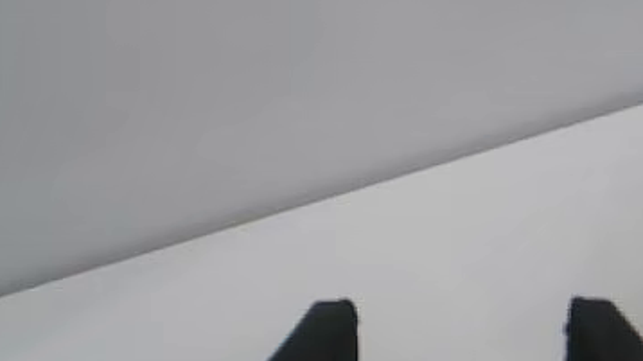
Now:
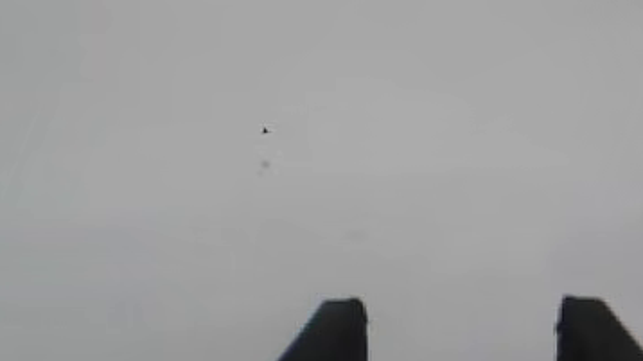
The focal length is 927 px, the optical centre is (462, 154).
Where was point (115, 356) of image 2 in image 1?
out of view
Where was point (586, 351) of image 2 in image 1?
on the gripper
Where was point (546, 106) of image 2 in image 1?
out of view
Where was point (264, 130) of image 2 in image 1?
out of view
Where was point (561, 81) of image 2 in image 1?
out of view
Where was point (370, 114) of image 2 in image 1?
out of view
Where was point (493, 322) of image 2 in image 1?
out of view
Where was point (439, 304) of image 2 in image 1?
out of view
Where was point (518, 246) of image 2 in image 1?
out of view
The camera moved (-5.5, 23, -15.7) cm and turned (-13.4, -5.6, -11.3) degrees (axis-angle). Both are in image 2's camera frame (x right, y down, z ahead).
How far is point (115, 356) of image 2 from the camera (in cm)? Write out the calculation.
Match in image 1: out of view, so can't triangulate
Estimated depth ≈ 38.6 cm
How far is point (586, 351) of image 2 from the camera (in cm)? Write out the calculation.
Match in image 1: it moves with the camera, so can't triangulate
Estimated depth ≈ 10.3 cm
